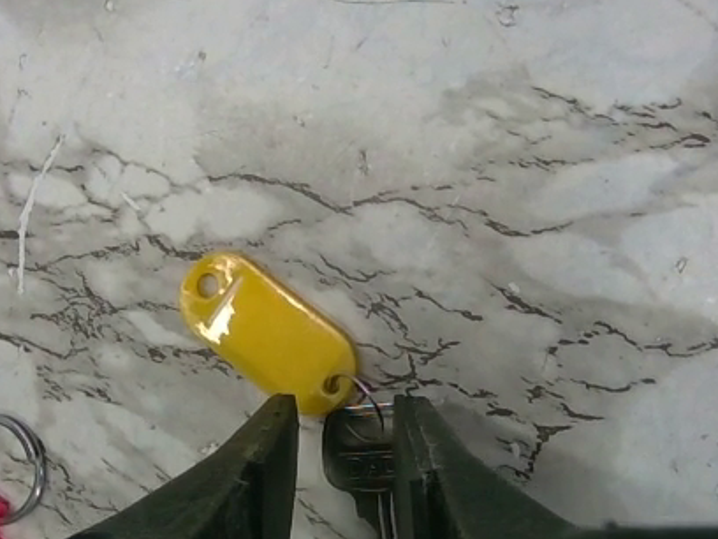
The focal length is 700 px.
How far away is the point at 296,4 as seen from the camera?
0.166m

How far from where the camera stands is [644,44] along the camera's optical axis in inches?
5.64

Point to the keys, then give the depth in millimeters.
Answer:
(270,339), 160 millimeters

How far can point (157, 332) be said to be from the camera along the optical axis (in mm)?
174

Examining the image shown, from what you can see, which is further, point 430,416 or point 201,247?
point 201,247

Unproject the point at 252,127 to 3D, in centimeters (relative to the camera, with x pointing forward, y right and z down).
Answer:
(16.8, -2.5, -3.3)

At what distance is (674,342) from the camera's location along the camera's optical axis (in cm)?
13.9

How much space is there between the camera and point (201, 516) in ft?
0.263

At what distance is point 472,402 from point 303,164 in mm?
67

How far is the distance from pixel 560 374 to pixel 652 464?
0.026m

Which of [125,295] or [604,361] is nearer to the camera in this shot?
[604,361]

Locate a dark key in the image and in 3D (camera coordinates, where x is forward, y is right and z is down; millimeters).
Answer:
[359,457], at (155, 0, 43)

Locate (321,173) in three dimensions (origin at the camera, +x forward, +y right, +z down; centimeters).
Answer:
(16.3, -0.9, -2.2)

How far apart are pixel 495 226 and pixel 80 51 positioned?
11.5 centimetres

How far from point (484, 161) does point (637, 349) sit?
5.1 cm

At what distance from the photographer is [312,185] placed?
163 millimetres

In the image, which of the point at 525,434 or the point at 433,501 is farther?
the point at 525,434

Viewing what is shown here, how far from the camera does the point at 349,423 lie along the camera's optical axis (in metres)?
0.158

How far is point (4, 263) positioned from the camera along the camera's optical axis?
0.617ft
